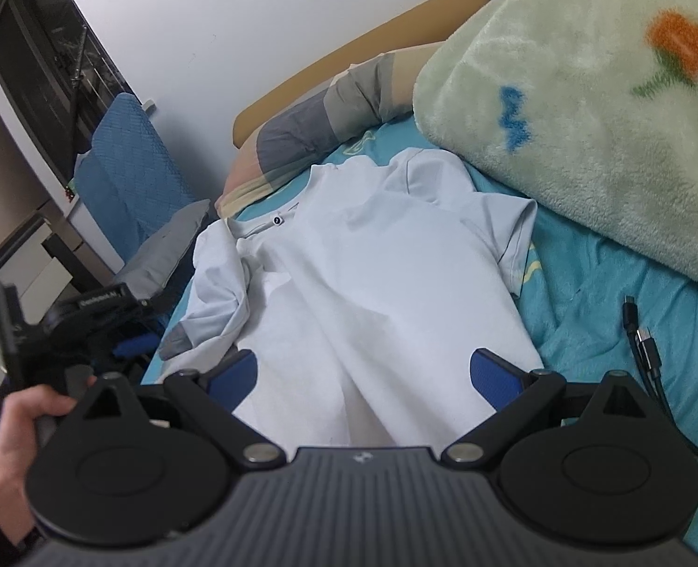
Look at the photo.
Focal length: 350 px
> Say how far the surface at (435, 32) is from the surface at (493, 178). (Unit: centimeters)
61.3 cm
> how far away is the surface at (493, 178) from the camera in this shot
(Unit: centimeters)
28.8 cm
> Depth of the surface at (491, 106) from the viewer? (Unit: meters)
0.230 m
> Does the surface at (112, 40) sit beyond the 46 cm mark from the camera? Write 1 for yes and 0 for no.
1
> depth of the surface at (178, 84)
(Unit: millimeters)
922 mm
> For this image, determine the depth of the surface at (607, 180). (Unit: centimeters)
15.4 cm
